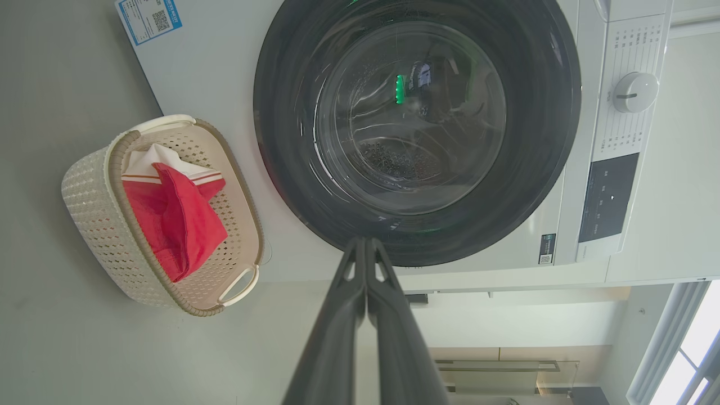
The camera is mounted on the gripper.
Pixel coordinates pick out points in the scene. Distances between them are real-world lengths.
pixel 115,294 distance from pixel 162,183	0.206 metres.
viewer distance to pixel 115,294	0.411 metres.
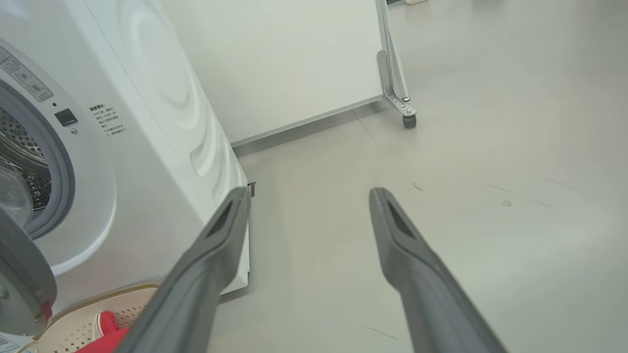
pixel 259,253 distance from pixel 338,247	0.208 metres.
viewer distance to pixel 260,257	0.750 metres.
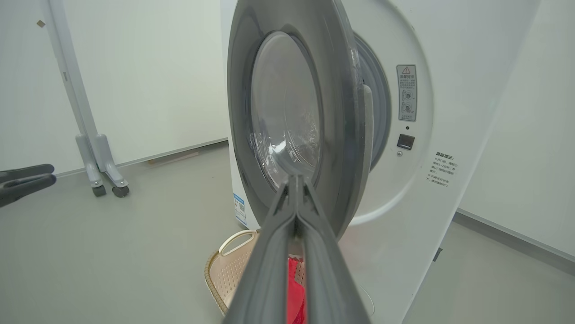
pixel 196,107 distance from pixel 435,20	1.301 metres.
viewer distance to pixel 59,144	1.009 metres.
